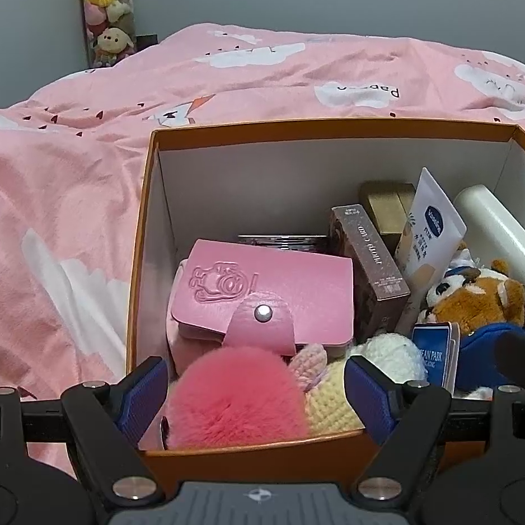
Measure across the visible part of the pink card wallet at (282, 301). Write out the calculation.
Physical size ≈ 10.1 cm
Endpoints: (177, 288), (353, 311)
Apparent size = √((353 − 177)² + (311 − 288)²) = 177 px
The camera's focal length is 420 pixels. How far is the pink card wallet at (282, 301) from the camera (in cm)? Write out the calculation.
Distance from the camera = focal length × physical size / apparent size = 420 × 10.1 / 177 = 24.0 cm
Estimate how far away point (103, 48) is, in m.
1.851
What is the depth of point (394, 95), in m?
0.626
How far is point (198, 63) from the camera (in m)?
0.751
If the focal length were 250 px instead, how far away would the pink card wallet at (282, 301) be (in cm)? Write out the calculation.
Distance from the camera = focal length × physical size / apparent size = 250 × 10.1 / 177 = 14.3 cm
